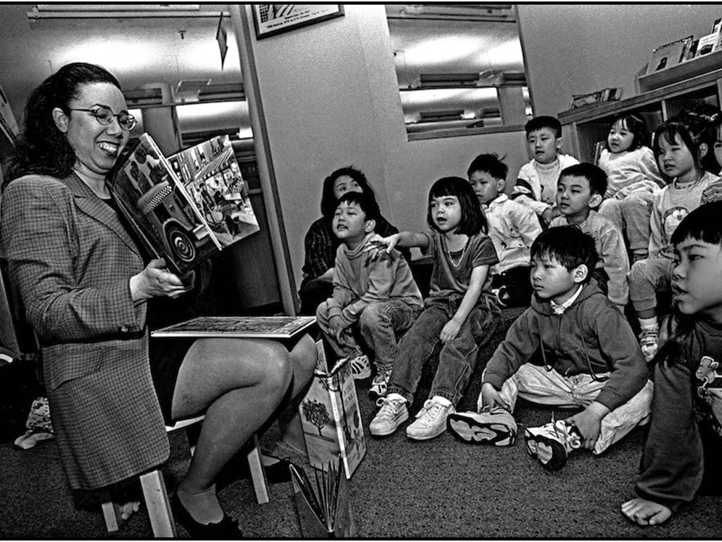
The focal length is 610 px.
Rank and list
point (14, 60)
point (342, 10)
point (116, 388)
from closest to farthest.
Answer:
point (116, 388) < point (342, 10) < point (14, 60)

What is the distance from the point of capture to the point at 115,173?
109 cm

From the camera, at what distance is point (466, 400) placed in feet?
6.14

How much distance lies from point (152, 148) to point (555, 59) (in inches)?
123

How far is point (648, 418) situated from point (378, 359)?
2.90ft

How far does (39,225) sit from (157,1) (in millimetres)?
2597

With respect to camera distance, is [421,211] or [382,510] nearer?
[382,510]

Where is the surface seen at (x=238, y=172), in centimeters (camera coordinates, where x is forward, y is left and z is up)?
(107, 21, 17)

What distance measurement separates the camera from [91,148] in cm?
119

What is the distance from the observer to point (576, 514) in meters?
1.15

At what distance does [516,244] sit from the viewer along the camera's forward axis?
2.46 meters

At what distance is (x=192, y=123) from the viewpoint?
5.76m

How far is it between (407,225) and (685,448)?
2075mm

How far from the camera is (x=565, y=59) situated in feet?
11.5

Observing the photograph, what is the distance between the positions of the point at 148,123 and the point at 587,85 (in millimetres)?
3657

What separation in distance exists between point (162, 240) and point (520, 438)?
1014 millimetres

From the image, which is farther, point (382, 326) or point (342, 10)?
point (342, 10)

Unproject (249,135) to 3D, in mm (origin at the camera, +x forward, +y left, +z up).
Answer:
(5086, 929, 1126)

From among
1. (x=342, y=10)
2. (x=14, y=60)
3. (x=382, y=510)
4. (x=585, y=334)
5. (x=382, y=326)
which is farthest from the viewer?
(x=14, y=60)

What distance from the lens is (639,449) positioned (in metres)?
1.38

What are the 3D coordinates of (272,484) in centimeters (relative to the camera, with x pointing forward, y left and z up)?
(149, 22, -52)

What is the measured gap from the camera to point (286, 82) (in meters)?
3.04
